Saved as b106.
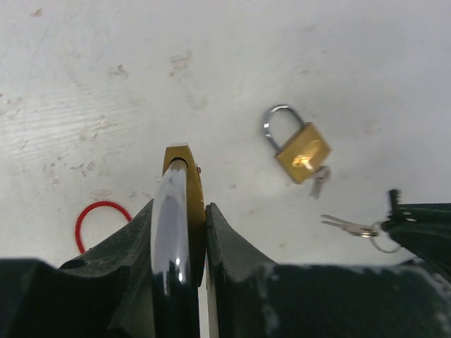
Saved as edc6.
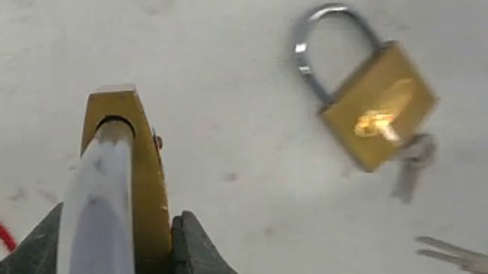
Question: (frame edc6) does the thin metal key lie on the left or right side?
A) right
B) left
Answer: A) right

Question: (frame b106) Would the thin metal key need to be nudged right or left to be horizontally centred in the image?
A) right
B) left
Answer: B) left

